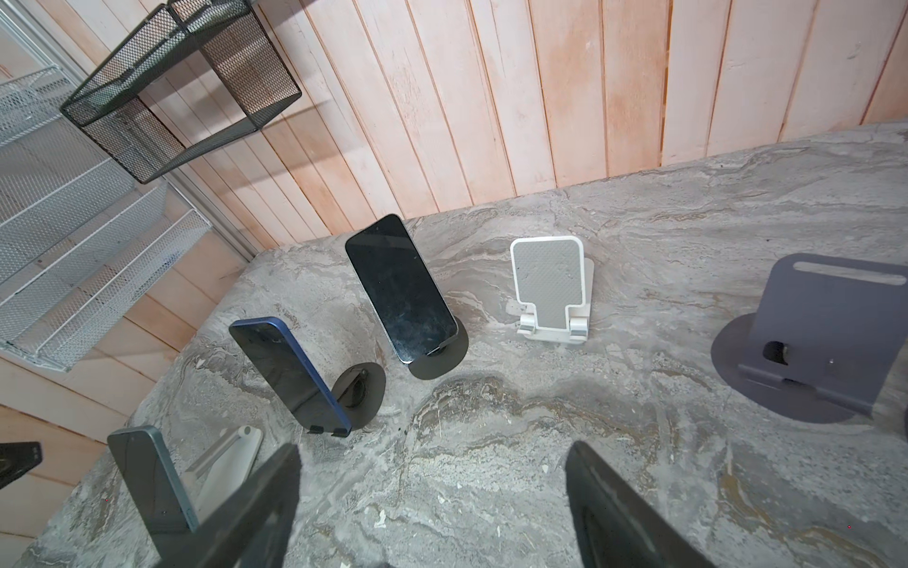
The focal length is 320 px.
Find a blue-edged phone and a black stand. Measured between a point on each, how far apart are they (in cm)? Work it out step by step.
Blue-edged phone: at (263, 336), depth: about 28.5 cm
Black stand: at (436, 363), depth: about 37.7 cm
Offset in the image plane: about 16.3 cm
Depth offset = 37.7 - 28.5 = 9.2 cm
Total distance = sqrt(offset in the image plane^2 + depth offset^2) = sqrt(16.3^2 + 9.2^2) = 18.7 cm
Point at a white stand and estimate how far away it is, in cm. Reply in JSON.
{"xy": [531, 330], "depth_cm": 33.2}
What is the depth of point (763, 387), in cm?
24.0
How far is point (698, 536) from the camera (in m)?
0.21
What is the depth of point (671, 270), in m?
0.33
